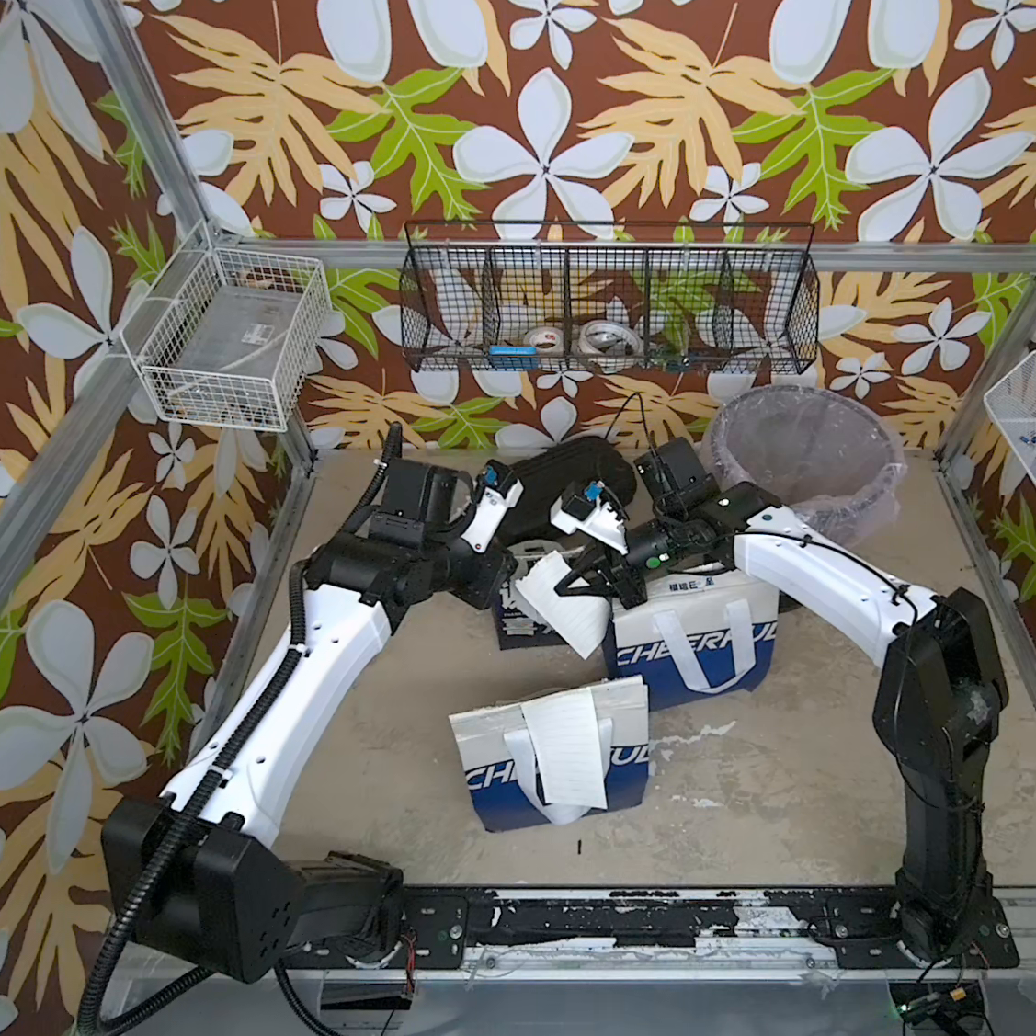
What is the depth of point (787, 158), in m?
0.87
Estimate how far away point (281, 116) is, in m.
0.82
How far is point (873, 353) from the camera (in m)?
1.11
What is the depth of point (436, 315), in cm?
103.0
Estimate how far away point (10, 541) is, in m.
0.59
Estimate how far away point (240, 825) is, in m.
0.40
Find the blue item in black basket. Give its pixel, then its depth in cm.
(503, 356), 91.5 cm
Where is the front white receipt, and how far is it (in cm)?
(563, 730), 67.8 cm
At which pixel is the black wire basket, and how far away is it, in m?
(539, 298), 0.995 m
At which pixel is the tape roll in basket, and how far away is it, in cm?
(610, 343), 99.4 cm
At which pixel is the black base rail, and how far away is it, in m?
(700, 926), 0.765 m
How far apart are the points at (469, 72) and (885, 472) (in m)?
0.69
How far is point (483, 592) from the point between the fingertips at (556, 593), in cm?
12.6
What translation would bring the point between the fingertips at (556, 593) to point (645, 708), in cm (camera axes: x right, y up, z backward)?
9.7, -10.4, 12.1
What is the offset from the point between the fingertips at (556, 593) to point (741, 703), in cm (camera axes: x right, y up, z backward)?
24.7, -16.4, -11.8
